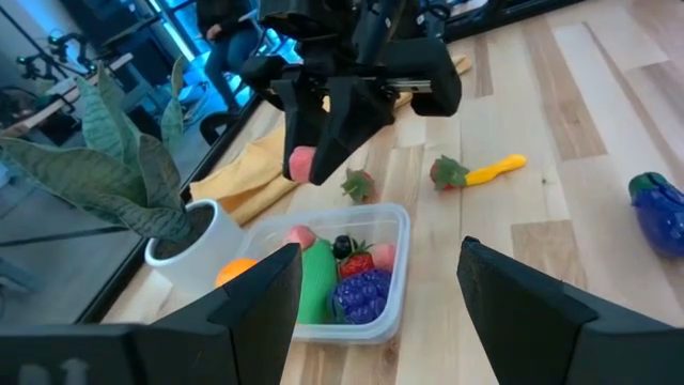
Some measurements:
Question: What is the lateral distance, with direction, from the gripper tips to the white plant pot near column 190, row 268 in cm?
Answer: left: 16.9 centimetres

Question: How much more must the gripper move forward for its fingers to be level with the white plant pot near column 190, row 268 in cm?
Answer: 20.9 centimetres

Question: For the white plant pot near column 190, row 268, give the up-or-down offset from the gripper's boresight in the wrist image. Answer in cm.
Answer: down: 13.5 centimetres

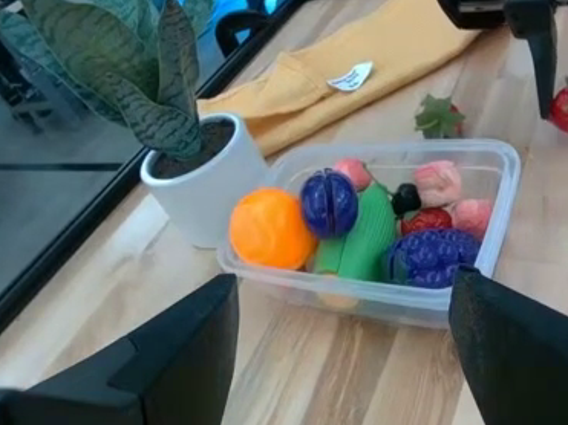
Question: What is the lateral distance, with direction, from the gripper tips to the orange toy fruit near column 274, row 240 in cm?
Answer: left: 2.2 centimetres

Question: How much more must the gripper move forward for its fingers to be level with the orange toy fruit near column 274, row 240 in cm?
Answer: 17.5 centimetres

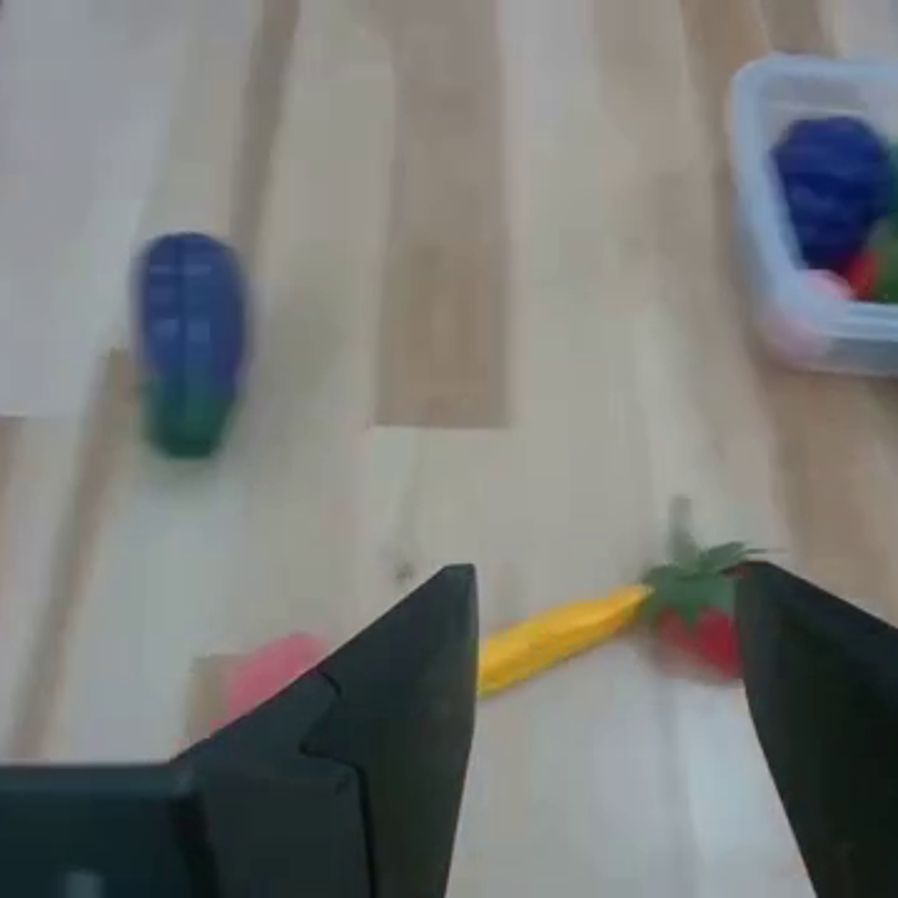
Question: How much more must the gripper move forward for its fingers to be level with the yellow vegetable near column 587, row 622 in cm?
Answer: 10.2 centimetres

